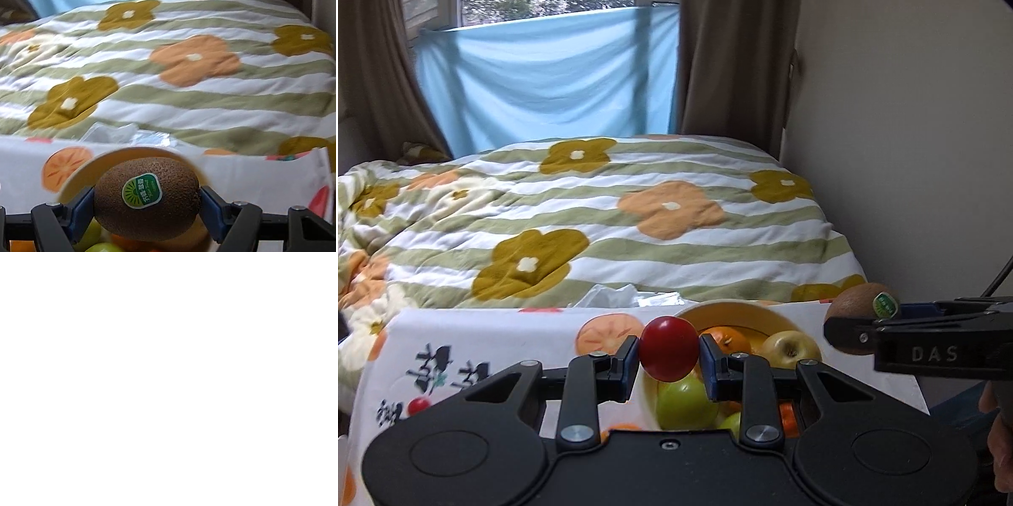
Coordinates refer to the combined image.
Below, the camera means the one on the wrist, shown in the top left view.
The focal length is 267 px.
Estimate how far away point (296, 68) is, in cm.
67.2
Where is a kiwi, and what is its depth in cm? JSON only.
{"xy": [146, 198], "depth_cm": 11.5}
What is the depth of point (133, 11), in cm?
109.7
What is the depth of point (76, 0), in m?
1.506
